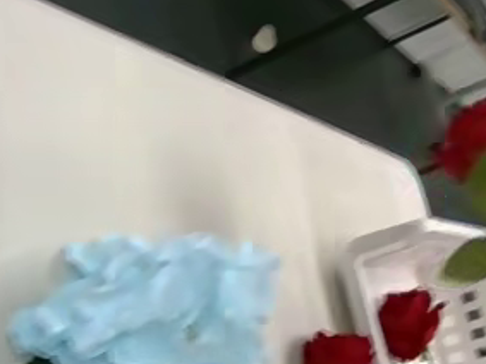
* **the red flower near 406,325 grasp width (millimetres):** 61
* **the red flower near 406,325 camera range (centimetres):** 72.9
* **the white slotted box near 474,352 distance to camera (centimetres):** 91.2
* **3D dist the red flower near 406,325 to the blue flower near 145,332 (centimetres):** 40.9
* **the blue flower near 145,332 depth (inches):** 14.9
